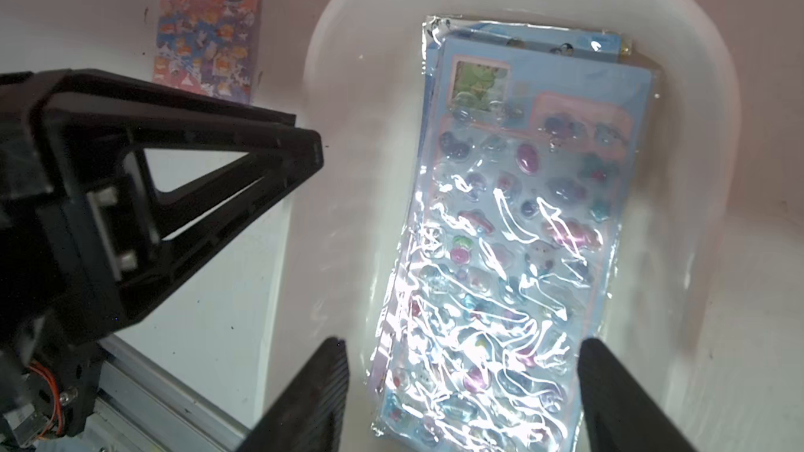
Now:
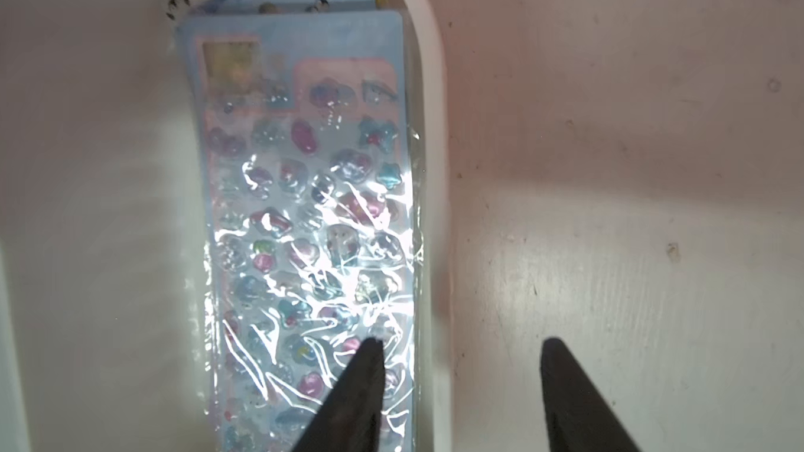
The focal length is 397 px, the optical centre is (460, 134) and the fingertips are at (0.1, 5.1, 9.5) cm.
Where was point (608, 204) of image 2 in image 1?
out of view
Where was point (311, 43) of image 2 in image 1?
[557, 80]
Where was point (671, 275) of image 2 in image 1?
out of view
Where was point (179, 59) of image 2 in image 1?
[426, 69]
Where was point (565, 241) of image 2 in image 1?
[752, 314]
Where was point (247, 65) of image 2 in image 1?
[491, 86]
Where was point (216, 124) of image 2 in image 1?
[449, 129]
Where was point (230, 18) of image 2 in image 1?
[488, 45]
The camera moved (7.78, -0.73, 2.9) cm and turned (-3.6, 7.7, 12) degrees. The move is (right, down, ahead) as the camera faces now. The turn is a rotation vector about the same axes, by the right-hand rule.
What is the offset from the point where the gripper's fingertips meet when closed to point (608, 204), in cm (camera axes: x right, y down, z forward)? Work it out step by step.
In image 1: out of view, so can't triangulate
Estimated depth ≈ 16.9 cm
Right of the camera ≈ 6.3 cm
Down from the camera ≈ 2.8 cm
Offset = (right, down, depth) − fingertips = (6.3, 2.8, 16.9) − (0.1, 5.1, 9.5) = (6.2, -2.3, 7.4) cm
Between the fingers? no
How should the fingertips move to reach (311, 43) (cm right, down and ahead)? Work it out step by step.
In image 1: (557, 80)
Lens distortion: small
Without the rotation = (557, 80) rotated by (3.6, -7.7, -12) degrees = (487, 43)
Shift in x = 487 − 311 = 176 px
Pixels from centre = 487 − 460 = 27 px
Depth = (focal length × move right − pixels from centre × move ahead) / shift = (397 × 7.78 − 27 × 2.9) / 176 = (3088.66 − 78.3) / 176 = 3010.36 / 176 = 17.1 cm
Right of the camera ≈ -6.4 cm
Down from the camera ≈ -3.7 cm
Offset = (right, down, depth) − fingertips = (-6.4, -3.7, 17.1) − (0.1, 5.1, 9.5) = (-6.5, -8.8, 7.6) cm
Between the fingers? no
